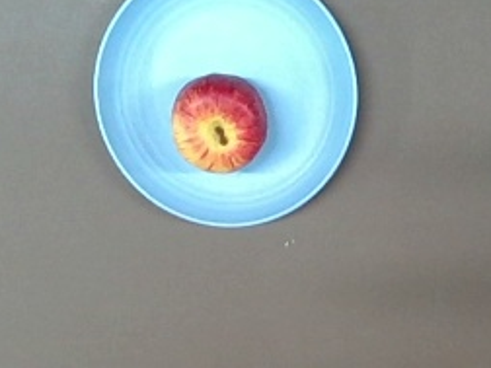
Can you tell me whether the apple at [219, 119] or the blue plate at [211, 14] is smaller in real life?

the apple

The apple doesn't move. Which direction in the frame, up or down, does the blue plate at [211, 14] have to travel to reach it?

down

